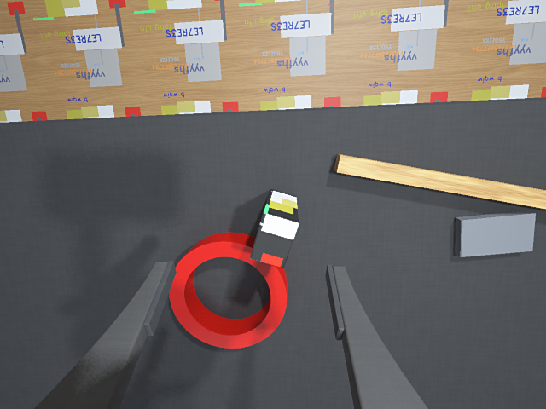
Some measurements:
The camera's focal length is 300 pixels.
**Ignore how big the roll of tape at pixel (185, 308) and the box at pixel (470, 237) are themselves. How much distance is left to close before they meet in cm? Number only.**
15

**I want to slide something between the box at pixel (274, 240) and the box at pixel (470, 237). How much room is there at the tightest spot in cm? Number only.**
14

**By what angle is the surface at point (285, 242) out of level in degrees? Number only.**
0

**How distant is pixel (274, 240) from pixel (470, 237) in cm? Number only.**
18

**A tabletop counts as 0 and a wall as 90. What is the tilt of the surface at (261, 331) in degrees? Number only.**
1

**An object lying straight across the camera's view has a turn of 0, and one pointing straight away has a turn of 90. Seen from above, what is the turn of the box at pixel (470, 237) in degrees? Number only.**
7

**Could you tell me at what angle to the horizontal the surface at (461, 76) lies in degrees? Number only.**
0

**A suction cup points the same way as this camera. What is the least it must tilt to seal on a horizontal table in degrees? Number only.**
14

